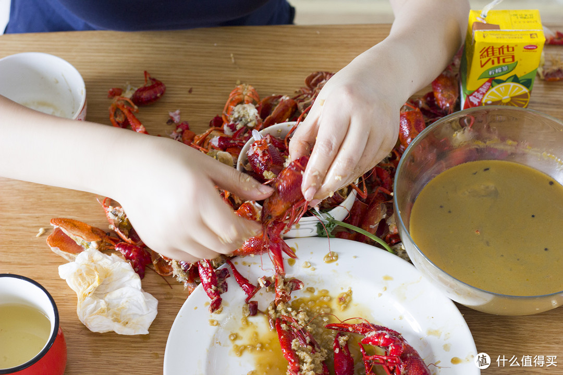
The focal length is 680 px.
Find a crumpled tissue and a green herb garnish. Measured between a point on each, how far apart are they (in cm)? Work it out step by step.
Crumpled tissue: pixel (109, 294), depth ≈ 52.1 cm
Green herb garnish: pixel (334, 223), depth ≈ 53.0 cm
Difference across the image ≈ 18.3 cm
Depth difference = 53.0 − 52.1 = 0.9 cm
Total distance = √(difference across the image² + depth difference²) = √(18.3² + 0.9²) = 18.3 cm
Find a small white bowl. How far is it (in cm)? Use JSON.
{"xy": [305, 221], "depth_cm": 52.0}
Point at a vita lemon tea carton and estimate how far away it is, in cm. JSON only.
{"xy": [500, 58], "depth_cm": 56.0}
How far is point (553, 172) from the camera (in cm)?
54.7
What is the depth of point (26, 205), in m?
0.578
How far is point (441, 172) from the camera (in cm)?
54.7
